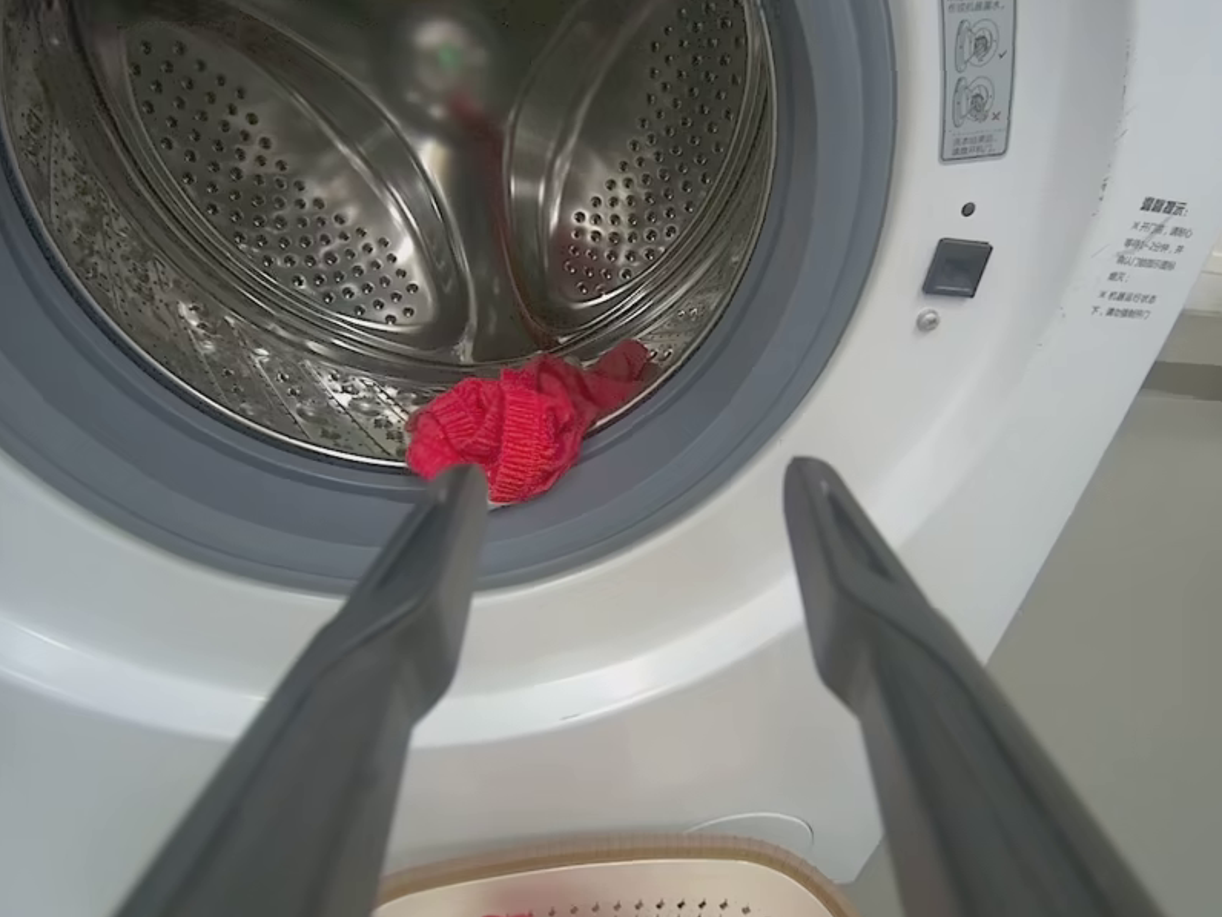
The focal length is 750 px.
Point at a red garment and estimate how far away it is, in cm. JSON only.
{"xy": [505, 421], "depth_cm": 34.9}
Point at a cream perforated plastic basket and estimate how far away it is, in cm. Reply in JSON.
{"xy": [642, 882], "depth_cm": 42.0}
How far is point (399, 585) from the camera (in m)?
0.08
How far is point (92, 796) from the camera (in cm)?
33.9
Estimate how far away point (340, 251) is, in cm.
61.3
